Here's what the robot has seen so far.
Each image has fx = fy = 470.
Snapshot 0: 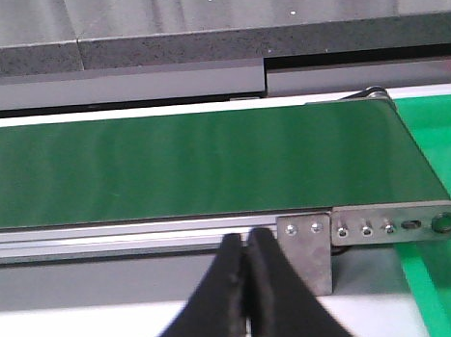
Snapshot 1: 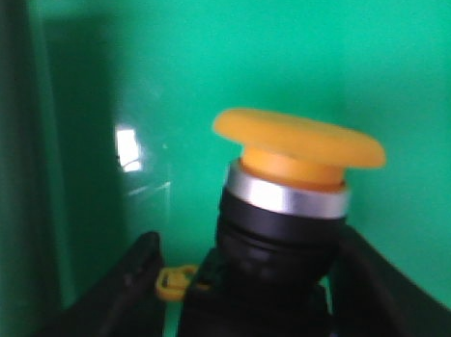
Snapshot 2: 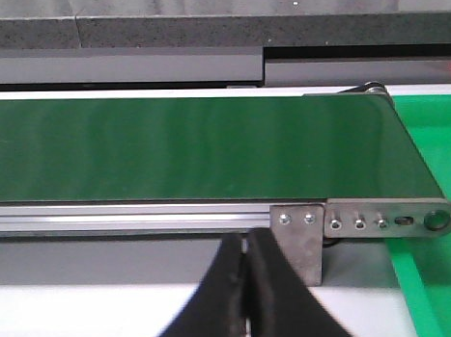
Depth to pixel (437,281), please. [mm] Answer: 323
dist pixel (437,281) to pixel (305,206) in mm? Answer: 110
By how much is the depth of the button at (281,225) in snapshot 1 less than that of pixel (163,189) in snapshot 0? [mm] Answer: 232
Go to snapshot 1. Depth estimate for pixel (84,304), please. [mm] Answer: 87
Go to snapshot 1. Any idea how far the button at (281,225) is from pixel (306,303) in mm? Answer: 20
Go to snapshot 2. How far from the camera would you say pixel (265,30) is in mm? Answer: 552
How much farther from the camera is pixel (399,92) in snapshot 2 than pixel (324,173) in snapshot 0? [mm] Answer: 247
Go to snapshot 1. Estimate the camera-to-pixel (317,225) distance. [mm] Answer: 100
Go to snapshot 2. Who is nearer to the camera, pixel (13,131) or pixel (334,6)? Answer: pixel (13,131)
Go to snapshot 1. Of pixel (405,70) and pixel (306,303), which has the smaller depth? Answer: pixel (306,303)
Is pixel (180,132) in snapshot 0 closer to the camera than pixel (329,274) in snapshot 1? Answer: No.
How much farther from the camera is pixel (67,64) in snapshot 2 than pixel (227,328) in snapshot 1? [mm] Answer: 508
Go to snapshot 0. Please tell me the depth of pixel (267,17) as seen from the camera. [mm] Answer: 587
